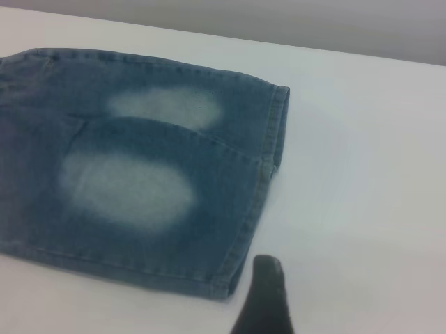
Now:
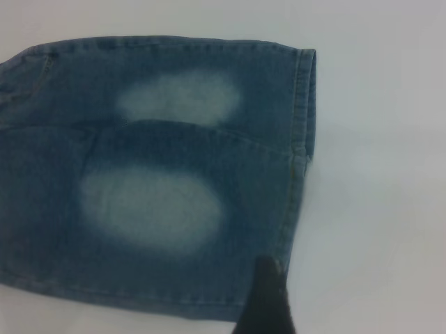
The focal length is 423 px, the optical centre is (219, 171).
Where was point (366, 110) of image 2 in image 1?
[329, 139]
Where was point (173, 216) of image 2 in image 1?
[147, 198]
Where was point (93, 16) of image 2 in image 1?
[97, 36]
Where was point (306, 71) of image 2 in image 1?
[280, 102]
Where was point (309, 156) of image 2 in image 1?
[276, 166]
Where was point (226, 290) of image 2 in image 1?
[188, 266]
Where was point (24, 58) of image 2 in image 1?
[26, 56]
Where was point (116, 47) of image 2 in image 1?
[114, 60]
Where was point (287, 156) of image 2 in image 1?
[257, 163]
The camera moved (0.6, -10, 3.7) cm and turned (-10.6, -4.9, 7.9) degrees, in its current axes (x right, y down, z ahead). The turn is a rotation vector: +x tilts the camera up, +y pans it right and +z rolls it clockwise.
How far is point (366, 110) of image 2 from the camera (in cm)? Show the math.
Match in image 1: (329, 139)
Lens distortion: small
Without the rotation = (329, 139) rotated by (10.6, 4.9, -7.9) degrees = (362, 38)
Parallax in y = 38 - 110 = -72 px
Pixels from centre = 38 - 171 = -133 px
Depth = (focal length × move down - pixels from centre × move ahead) / parallax = (423 × (-10) - (-133) × 3.7) / (-72) = (-4230 - (-492.1)) / (-72) = -3737.9 / (-72) = 51.9 cm
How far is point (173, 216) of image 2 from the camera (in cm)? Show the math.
Match in image 1: (147, 198)
Lens distortion: small
Without the rotation = (147, 198) rotated by (10.6, 4.9, -7.9) degrees = (183, 127)
Parallax in y = 127 - 216 = -89 px
Pixels from centre = 127 - 171 = -44 px
Depth = (focal length × move down - pixels from centre × move ahead) / parallax = (423 × (-10) - (-44) × 3.7) / (-89) = (-4230 - (-162.8)) / (-89) = -4067.2 / (-89) = 45.7 cm
